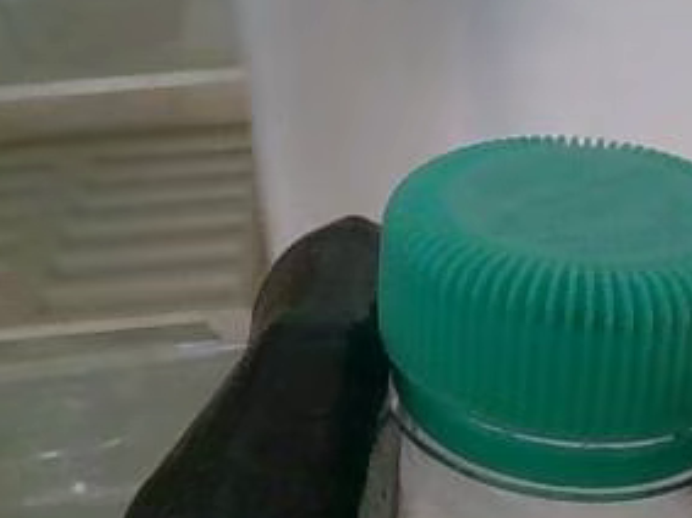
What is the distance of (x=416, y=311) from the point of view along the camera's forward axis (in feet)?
0.228

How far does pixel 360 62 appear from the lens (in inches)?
11.35

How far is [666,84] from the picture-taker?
25.6cm

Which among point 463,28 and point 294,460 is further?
point 463,28

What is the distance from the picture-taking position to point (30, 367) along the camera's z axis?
0.598m

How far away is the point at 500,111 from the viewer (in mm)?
298

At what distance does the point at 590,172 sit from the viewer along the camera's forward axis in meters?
0.080

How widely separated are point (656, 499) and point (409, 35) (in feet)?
0.786

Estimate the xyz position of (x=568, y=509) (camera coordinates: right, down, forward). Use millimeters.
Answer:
(16, 18, 71)

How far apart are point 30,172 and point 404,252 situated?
711 millimetres

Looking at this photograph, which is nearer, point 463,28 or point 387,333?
point 387,333

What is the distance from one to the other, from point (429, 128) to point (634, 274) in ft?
0.831

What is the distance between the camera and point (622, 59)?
0.857 ft

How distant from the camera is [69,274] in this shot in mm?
631

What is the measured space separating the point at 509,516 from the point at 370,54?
231 mm

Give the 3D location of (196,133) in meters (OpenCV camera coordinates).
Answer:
(-0.111, -0.096, 0.766)

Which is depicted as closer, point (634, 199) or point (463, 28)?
point (634, 199)

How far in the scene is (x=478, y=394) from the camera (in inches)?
2.65

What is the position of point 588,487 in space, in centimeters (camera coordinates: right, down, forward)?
(1.7, 1.6, 6.9)

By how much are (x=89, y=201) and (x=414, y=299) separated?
0.656 m

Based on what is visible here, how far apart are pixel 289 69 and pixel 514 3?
2.60 inches
